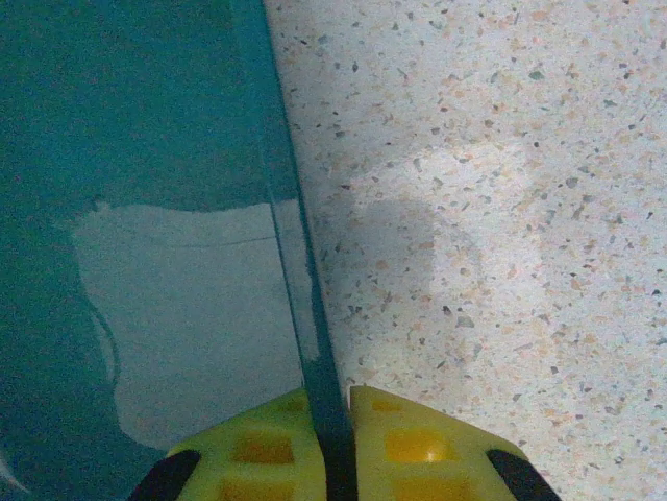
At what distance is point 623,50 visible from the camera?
122 millimetres

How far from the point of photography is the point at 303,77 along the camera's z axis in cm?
13.5

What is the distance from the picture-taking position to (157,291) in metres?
0.14

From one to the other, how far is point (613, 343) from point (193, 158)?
0.15 metres

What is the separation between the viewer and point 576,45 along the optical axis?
0.406 feet

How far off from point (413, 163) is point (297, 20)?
6.1cm

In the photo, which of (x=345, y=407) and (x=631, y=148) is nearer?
(x=345, y=407)

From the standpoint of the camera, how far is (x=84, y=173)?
13.7 centimetres

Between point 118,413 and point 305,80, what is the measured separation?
0.13m

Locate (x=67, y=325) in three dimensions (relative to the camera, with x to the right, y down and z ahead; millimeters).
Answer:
(-95, 25, 143)

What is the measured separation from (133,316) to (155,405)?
0.03 metres

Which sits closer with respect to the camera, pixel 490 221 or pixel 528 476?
pixel 528 476

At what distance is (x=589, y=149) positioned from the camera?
125 mm

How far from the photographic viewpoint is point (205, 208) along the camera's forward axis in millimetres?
134

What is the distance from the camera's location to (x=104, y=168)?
0.14 metres

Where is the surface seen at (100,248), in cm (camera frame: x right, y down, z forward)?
(-8.1, -0.2, 13.9)

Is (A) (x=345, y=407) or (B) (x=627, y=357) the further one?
(B) (x=627, y=357)

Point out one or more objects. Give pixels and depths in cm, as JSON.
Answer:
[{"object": "dark teal tray", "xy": [136, 209], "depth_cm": 13.6}]
